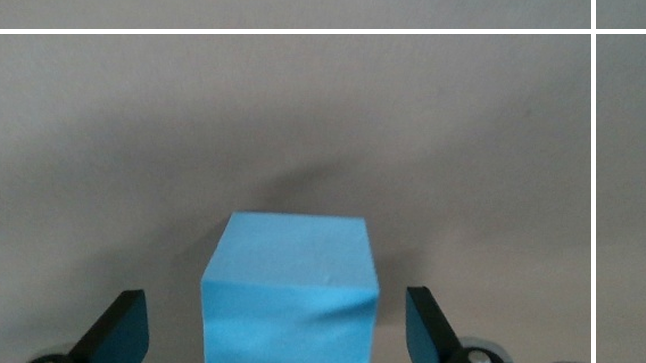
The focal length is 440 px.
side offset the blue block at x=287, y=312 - right by 0.5 cm
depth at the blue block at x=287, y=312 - 13.6 cm
